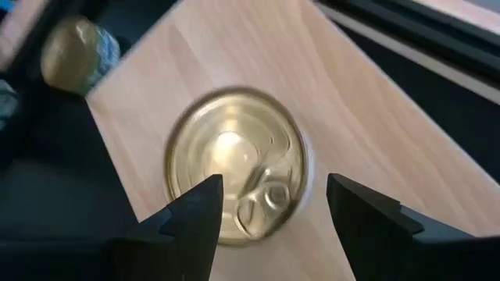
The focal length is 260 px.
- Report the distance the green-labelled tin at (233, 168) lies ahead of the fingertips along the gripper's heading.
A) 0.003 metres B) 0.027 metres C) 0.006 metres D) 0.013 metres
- B
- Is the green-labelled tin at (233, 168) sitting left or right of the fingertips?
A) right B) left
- B
